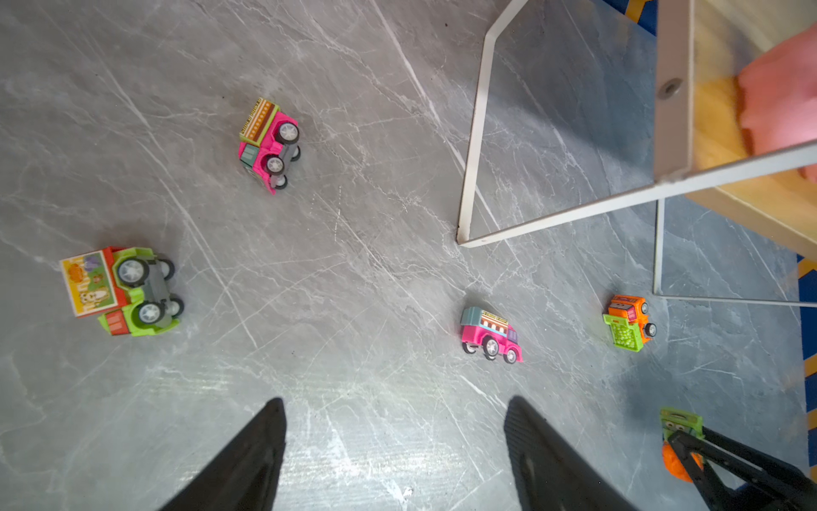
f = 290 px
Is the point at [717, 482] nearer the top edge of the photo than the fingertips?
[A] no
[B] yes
A
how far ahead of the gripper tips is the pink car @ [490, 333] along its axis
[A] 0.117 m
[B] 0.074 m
A
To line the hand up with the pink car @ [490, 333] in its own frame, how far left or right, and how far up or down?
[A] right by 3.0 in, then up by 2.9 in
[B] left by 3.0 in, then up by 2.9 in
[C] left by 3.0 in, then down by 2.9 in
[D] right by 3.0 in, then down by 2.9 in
D
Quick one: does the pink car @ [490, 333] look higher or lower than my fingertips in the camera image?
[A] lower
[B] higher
B
